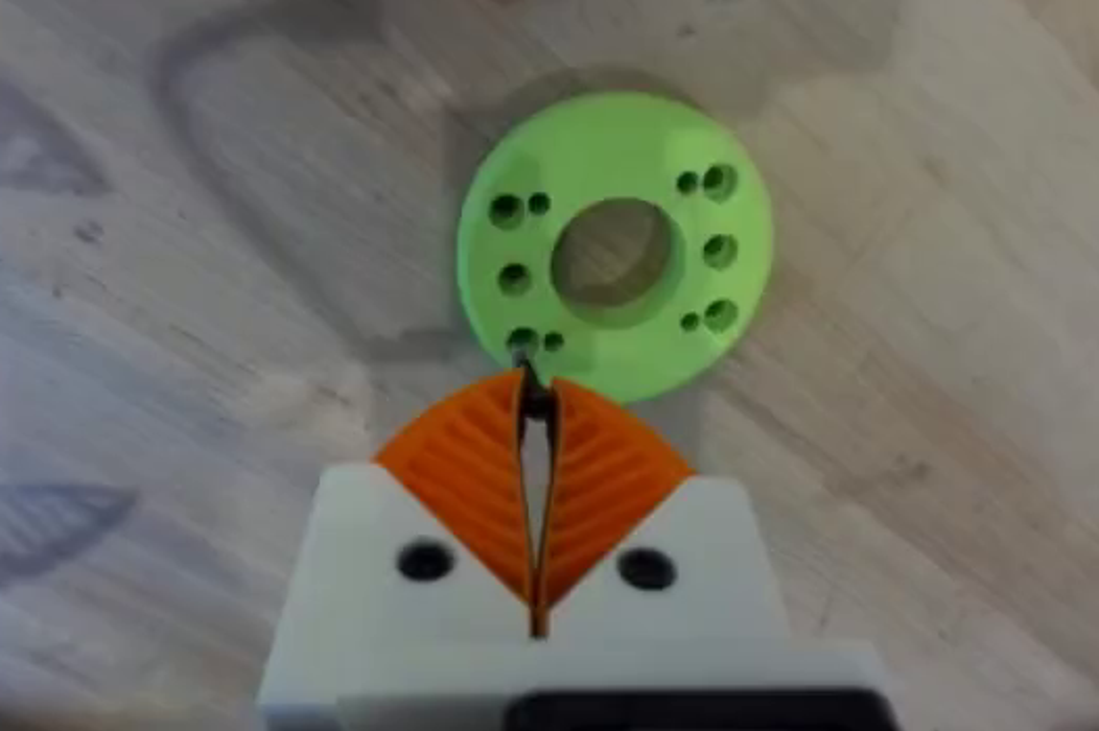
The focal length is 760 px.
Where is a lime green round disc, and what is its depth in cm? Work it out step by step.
Pixel: (613, 147)
Edges: (464, 202), (765, 283)
Span in pixels = sqrt((765 - 464)^2 + (283 - 202)^2) = 312 px
True span ≈ 8.7 cm
Distance from the camera = focal length * true span / span in pixels = 760 * 8.7 / 312 = 21.2 cm
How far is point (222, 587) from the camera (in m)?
0.267
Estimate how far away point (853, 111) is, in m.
0.215
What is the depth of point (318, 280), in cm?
22.5
